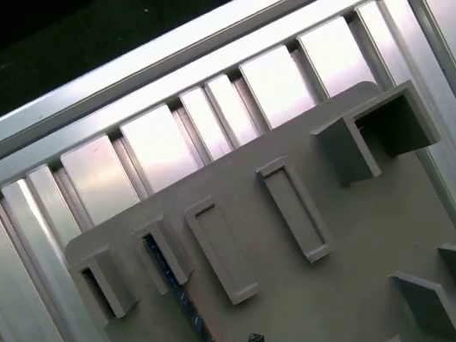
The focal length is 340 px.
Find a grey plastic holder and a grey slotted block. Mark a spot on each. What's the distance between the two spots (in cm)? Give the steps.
Grey plastic holder: at (285, 186), depth: about 18.8 cm
Grey slotted block: at (393, 125), depth: about 18.0 cm
Gap across the image: about 6.5 cm
Depth gap = 18.8 - 18.0 = 0.8 cm
Total distance = sqrt(gap across the image^2 + depth gap^2) = sqrt(6.5^2 + 0.8^2) = 6.5 cm
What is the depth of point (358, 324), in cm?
19.9
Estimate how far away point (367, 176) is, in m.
0.17
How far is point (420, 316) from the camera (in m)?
0.19
